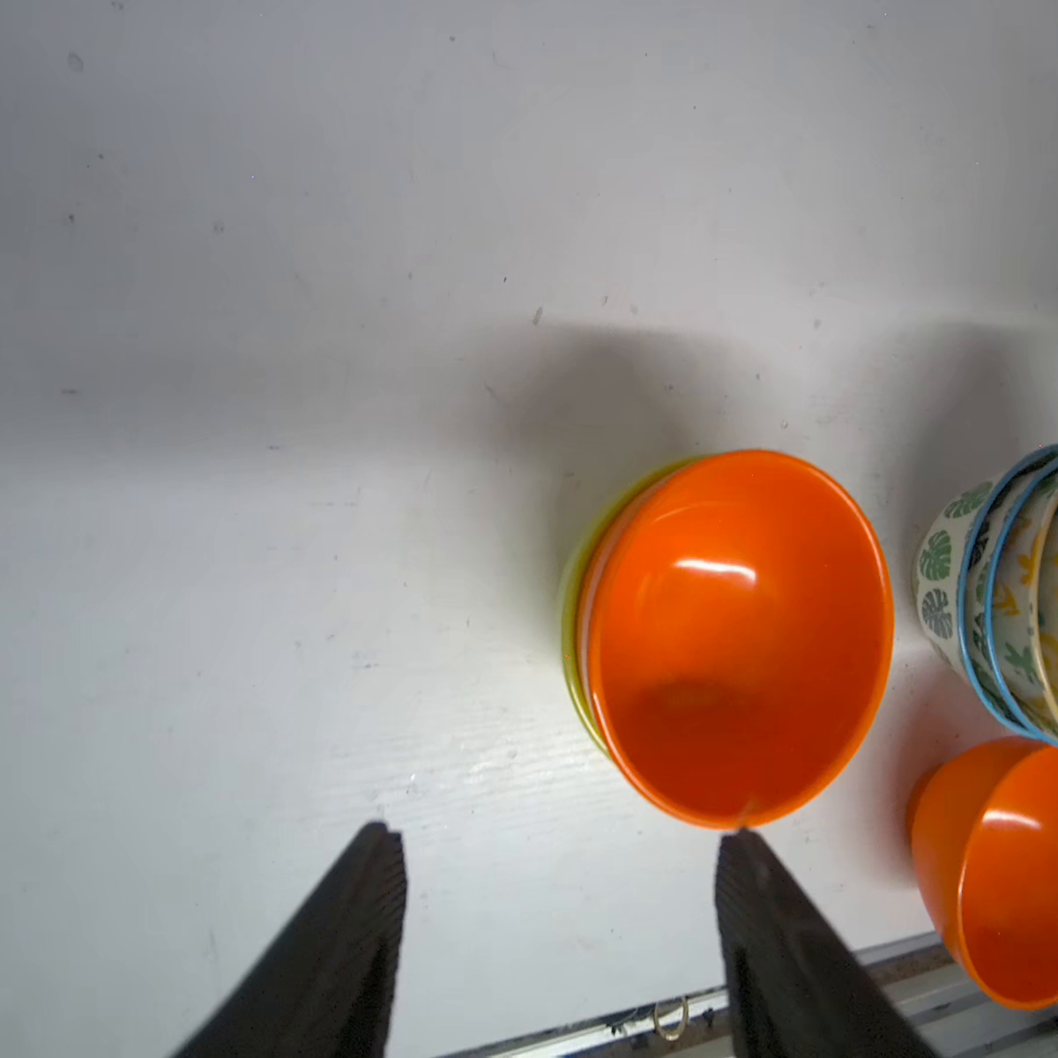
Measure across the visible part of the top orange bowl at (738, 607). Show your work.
True size ≈ 11.2 cm
Edge pixels: (707, 458), (770, 820)
Size in the image = √((770 - 707)² + (820 - 458)²) = 367 px
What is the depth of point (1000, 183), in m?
0.311
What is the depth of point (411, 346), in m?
0.228
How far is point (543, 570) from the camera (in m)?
0.247
